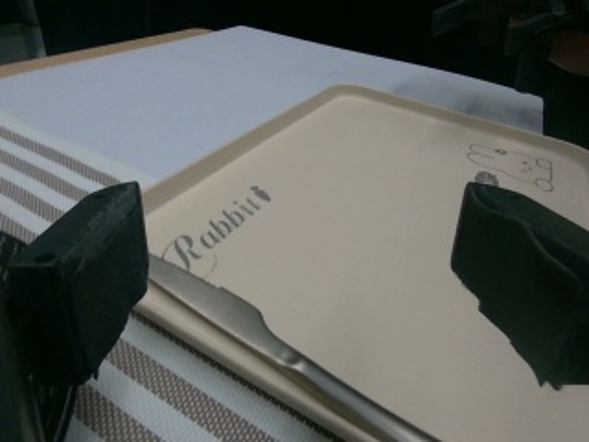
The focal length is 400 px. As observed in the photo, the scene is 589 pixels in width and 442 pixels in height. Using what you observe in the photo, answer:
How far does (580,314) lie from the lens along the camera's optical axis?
0.07 m

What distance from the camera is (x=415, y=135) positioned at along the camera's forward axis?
1.337ft

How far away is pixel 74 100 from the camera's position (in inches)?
14.57

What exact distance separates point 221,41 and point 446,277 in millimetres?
556

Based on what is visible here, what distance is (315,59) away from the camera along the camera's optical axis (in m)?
0.62

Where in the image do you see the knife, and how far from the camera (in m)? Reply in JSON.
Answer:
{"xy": [269, 341], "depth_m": 0.179}

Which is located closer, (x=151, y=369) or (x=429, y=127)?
(x=151, y=369)

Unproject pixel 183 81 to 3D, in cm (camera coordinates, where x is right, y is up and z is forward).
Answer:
(-12.9, 16.0, 45.4)

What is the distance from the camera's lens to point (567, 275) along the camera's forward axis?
0.07m

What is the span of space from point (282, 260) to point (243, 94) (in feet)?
0.92

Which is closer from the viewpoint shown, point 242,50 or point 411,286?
point 411,286

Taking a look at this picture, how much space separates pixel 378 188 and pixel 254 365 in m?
0.18

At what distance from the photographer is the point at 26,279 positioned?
6.4 cm

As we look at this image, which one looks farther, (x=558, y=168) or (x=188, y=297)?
(x=558, y=168)

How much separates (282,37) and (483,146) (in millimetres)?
462

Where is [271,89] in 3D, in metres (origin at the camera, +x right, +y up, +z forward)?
(-0.028, 0.157, 0.476)

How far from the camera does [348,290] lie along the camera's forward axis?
0.21 m

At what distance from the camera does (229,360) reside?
0.547ft
